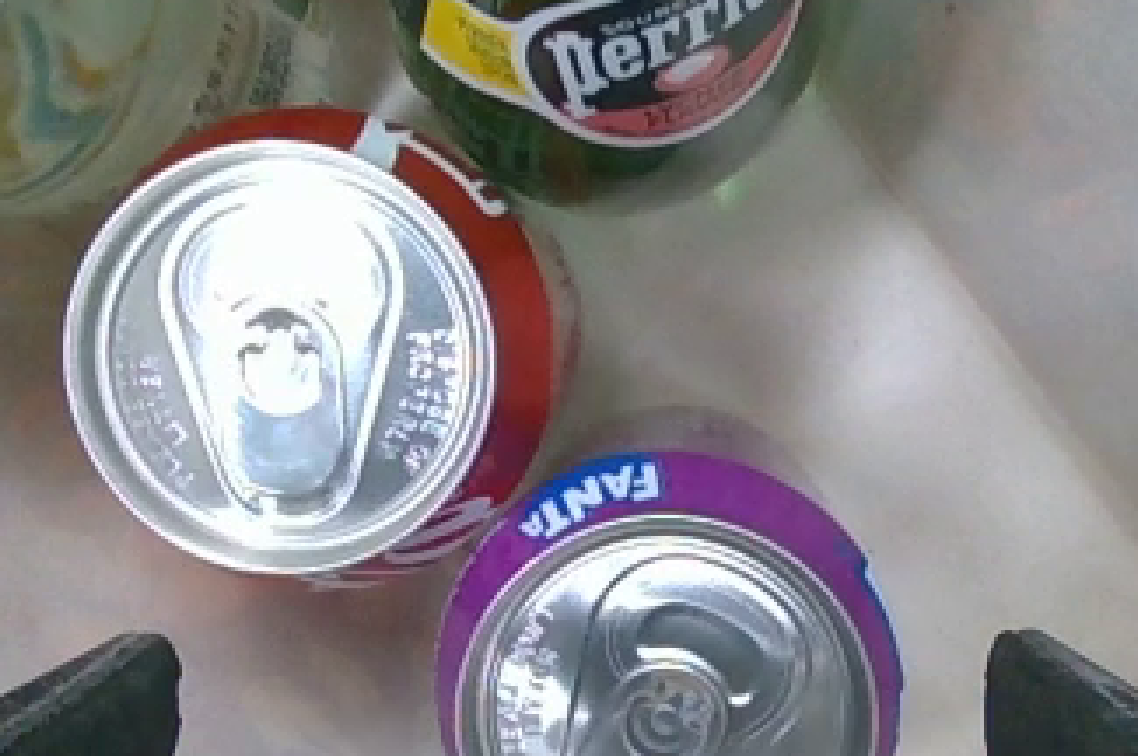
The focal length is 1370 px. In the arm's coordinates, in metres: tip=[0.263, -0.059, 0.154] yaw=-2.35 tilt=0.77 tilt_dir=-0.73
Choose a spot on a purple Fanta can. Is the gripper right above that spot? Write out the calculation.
Purple Fanta can: at (663, 659)
Spot straight below the gripper: (599, 613)
Error right in the picture ≈ 0.008 m
Error up in the picture ≈ -0.006 m
Picture right, in the arm's axes = (cos(yaw), sin(yaw)) = (cos(-2.35), sin(-2.35)) = (-0.703, -0.711)
Picture up, in the arm's axes = (-sin(yaw), cos(yaw)) = (0.711, -0.703)
Move = error right × picture right + error up × picture up = 0.008 × (-0.703, -0.711) + (-0.006) × (0.711, -0.703) = (-0.010, -0.001) m
Goal = tip + move = (0.263, -0.059) + (-0.010, -0.001) = (0.253, -0.060) m
Length of the move = √((-0.010)² + (-0.001)²) = 0.010 m
Lined up (within 0.02 m)? 0.010 < 0.02, so yes
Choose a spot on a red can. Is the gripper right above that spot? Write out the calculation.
Red can: at (323, 327)
Spot straight below the gripper: (599, 613)
Error right in the picture ≈ -0.034 m
Error up in the picture ≈ 0.037 m
Picture right, in the arm's axes = (cos(yaw), sin(yaw)) = (cos(-2.35), sin(-2.35)) = (-0.703, -0.711)
Picture up, in the arm's axes = (-sin(yaw), cos(yaw)) = (0.711, -0.703)
Move = error right × picture right + error up × picture up = -0.034 × (-0.703, -0.711) + 0.037 × (0.711, -0.703) = (0.050, -0.002) m
Goal = tip + move = (0.263, -0.059) + (0.050, -0.002) = (0.313, -0.061) m
Length of the move = √(0.050² + (-0.002)²) = 0.050 m
Lined up (within 0.02 m)? 0.050 ≥ 0.02, so no
